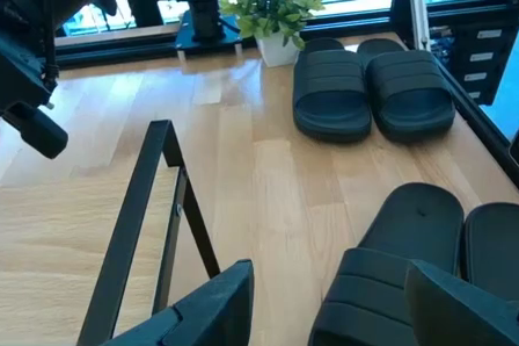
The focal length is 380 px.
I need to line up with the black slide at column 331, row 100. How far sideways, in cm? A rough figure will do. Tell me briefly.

4 centimetres right, approximately.

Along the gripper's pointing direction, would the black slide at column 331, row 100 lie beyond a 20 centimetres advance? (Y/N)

Y.

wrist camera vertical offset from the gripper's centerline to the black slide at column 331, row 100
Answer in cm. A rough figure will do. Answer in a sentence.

You need 3 centimetres up.

